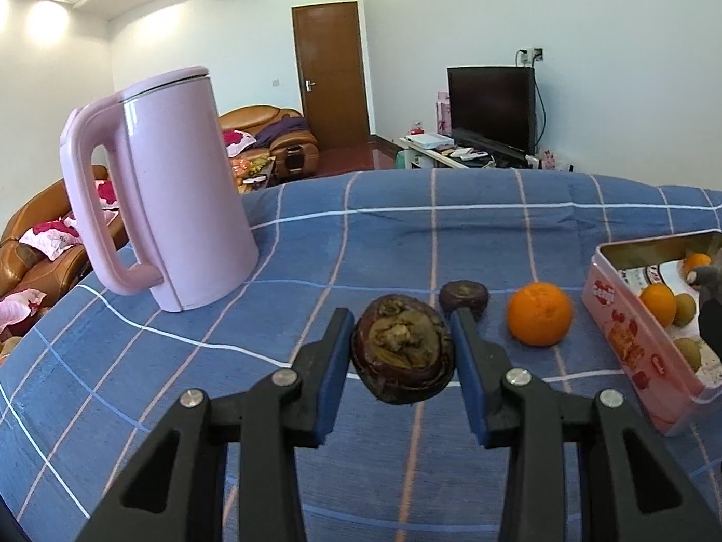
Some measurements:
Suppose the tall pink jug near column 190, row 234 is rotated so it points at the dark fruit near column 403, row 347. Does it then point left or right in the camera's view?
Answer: Right
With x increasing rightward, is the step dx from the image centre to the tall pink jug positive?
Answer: No
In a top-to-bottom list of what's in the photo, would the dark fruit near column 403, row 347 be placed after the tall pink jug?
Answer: Yes
